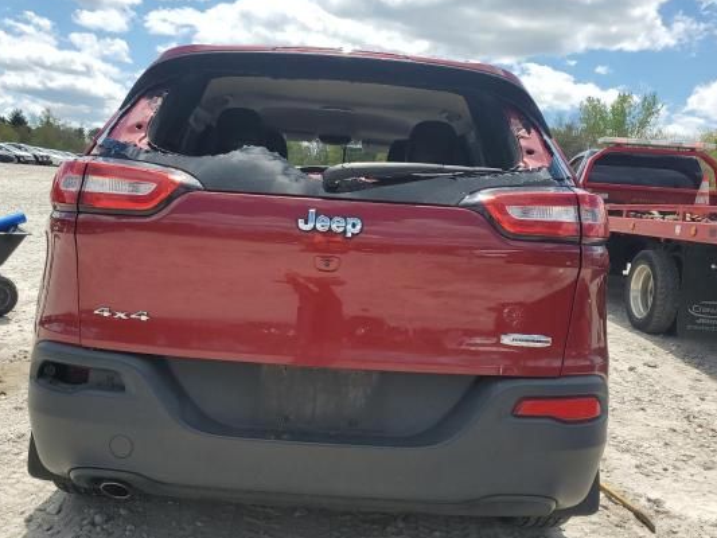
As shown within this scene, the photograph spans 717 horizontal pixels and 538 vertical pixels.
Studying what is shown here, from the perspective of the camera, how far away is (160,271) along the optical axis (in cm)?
219

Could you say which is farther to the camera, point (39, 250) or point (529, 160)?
point (39, 250)

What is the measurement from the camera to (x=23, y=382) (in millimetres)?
4646

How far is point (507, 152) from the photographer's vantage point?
273 cm

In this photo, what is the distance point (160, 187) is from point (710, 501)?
3.13 meters

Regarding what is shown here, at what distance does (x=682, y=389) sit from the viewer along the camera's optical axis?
5.69 meters

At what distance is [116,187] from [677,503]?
3.05 m

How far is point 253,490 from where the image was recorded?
88.8 inches

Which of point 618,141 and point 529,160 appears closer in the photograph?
point 529,160

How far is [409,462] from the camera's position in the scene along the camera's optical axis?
2195 millimetres

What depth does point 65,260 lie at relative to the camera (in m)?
2.25

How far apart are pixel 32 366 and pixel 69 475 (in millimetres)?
386

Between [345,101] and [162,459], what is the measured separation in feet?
7.42

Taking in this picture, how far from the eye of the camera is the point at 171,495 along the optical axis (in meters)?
2.35

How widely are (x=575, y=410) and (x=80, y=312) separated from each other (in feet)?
5.20

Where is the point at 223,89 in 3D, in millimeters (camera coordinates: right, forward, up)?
(-631, 3333, 843)

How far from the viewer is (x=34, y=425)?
7.50ft

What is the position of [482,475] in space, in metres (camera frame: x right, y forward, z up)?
(0.38, 2.22, -0.63)

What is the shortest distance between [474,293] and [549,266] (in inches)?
9.8

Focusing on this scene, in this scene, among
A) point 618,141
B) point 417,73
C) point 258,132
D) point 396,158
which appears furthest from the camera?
point 618,141

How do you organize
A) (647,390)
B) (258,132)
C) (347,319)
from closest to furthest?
(347,319), (258,132), (647,390)

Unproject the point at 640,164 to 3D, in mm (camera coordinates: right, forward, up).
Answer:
(4096, 10562, 1514)

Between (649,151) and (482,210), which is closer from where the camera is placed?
(482,210)
